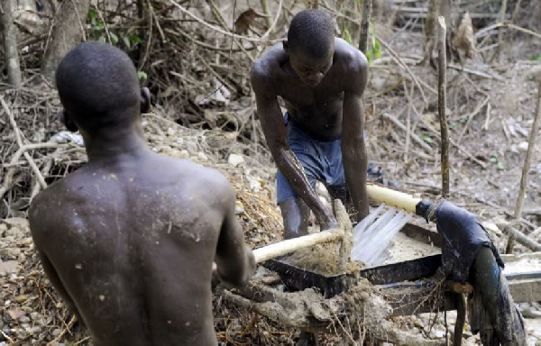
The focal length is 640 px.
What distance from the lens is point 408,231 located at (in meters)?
4.19

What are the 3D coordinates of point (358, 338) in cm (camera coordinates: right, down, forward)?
(42, 78, 302)

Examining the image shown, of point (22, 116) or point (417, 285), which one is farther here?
point (22, 116)

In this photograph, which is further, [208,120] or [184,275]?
[208,120]

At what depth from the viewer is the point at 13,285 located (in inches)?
155

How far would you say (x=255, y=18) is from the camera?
262 inches

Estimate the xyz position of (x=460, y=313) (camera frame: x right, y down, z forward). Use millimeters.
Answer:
(1011, 747, 3387)

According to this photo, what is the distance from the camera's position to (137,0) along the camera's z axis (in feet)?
20.2

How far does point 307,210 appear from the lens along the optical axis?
3695 mm

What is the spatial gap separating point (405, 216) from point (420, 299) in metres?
0.64

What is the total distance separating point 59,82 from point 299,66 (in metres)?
1.55

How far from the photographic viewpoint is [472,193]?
22.0ft

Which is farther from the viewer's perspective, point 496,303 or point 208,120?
point 208,120

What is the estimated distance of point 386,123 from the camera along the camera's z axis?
780cm

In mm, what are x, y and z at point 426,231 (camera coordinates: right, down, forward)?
(994, 369, 4039)

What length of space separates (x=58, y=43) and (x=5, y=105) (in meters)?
0.85

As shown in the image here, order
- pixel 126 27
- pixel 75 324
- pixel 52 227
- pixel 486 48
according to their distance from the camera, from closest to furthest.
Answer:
1. pixel 52 227
2. pixel 75 324
3. pixel 126 27
4. pixel 486 48

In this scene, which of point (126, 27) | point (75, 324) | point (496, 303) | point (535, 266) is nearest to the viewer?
point (496, 303)

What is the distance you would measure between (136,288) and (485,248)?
187 centimetres

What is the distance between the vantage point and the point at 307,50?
3.07m

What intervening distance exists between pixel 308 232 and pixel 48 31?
3.38 meters

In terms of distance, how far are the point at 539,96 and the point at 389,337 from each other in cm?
250

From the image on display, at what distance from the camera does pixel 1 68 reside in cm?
547
